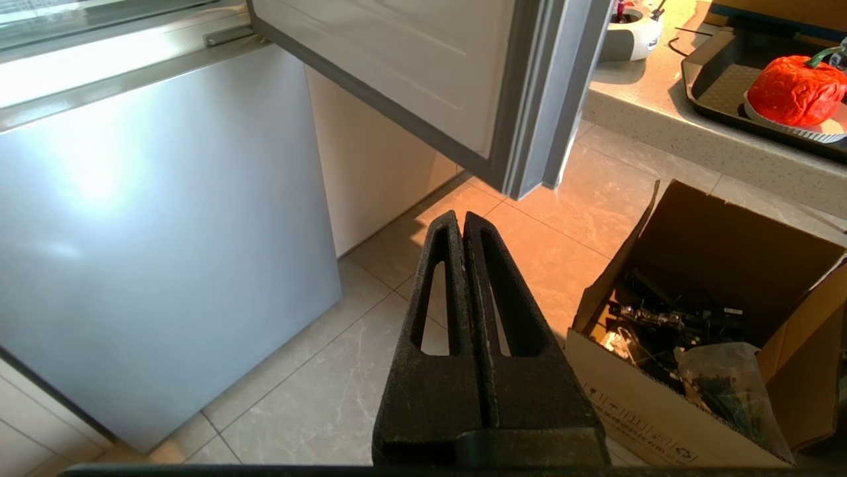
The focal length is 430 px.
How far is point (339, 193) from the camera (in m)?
1.089
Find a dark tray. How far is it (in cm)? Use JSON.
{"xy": [724, 65], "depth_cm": 52.1}
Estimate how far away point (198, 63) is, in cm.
64.5
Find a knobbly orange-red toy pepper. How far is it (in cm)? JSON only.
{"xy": [795, 93], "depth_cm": 41.1}
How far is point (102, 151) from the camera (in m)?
0.592
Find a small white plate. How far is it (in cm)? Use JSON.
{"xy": [828, 133], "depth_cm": 41.1}
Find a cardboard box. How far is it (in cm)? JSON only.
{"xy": [707, 246], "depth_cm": 102.1}
